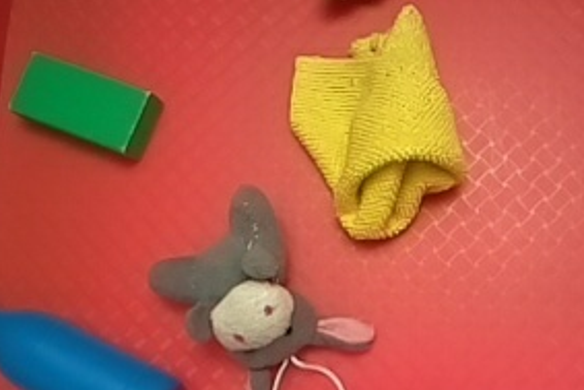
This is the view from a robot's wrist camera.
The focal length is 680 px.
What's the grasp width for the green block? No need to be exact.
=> Around 0.03 m, I'd say.
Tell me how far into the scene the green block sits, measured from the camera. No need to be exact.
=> The camera is 0.29 m from the green block.
